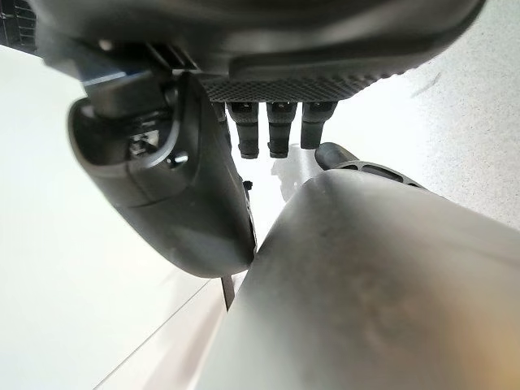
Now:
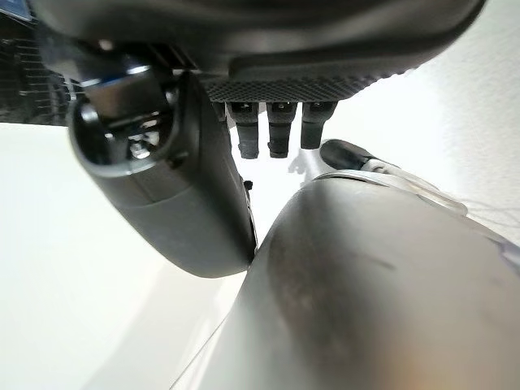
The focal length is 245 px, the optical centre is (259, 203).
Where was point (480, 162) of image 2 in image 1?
[461, 195]
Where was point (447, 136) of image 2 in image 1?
[436, 164]
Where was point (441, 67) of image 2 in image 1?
[446, 96]
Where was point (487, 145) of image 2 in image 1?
[471, 180]
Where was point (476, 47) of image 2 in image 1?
[483, 85]
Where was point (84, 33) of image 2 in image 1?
on the gripper
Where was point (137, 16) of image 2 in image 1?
on the gripper
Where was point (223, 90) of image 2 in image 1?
on the gripper
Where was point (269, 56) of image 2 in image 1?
on the gripper
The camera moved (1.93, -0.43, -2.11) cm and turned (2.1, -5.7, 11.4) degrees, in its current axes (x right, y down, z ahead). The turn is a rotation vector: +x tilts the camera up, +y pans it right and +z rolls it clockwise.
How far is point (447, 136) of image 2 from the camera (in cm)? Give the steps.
Match in image 1: (436, 164)
Lens distortion: small
With the camera's turn undone = (436, 164) rotated by (-2.1, 5.7, -11.4) degrees = (463, 131)
Parallax in x = 463 - 447 = 16 px
Pixels from centre = 463 - 259 = 204 px
Depth = (focal length * move right - pixels from centre * move ahead) / parallax = (245 * 1.93 - 204 * (-2.11)) / 16 = (472.85 - (-430.44)) / 16 = 903.29 / 16 = 56.5 cm
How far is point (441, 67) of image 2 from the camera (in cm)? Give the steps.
Match in image 1: (446, 96)
Lens distortion: small
With the camera's turn undone = (446, 96) rotated by (-2.1, 5.7, -11.4) degrees = (457, 59)
Parallax in x = 457 - 441 = 16 px
Pixels from centre = 457 - 259 = 198 px
Depth = (focal length * move right - pixels from centre * move ahead) / parallax = (245 * 1.93 - 198 * (-2.11)) / 16 = (472.85 - (-417.78)) / 16 = 890.63 / 16 = 55.7 cm
